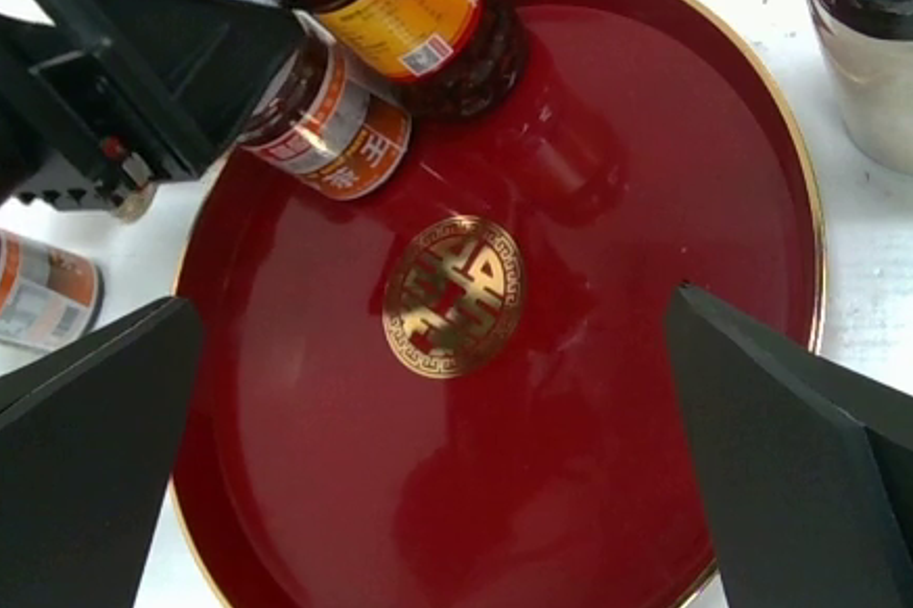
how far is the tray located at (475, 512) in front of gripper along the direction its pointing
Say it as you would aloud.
One inch.
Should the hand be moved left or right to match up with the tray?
Right.
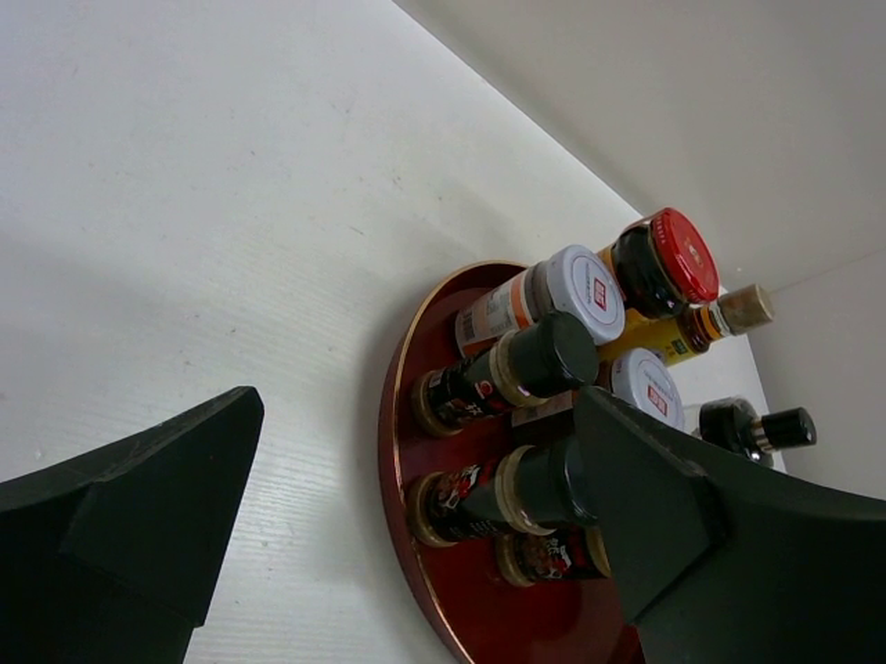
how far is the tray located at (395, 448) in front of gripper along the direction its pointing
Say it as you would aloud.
Two inches.
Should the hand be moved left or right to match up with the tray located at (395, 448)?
Left.
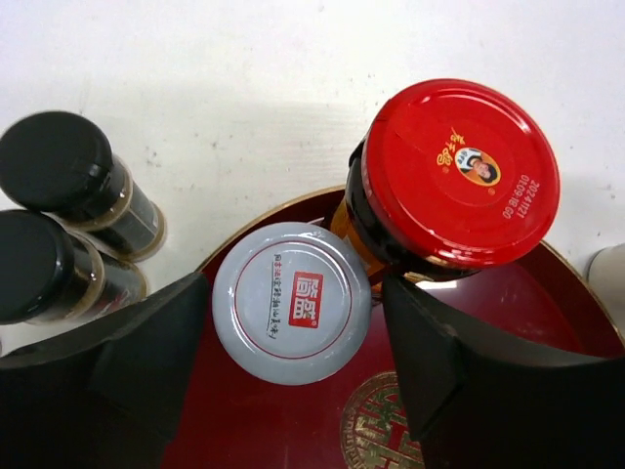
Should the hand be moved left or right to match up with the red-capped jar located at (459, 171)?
Right.
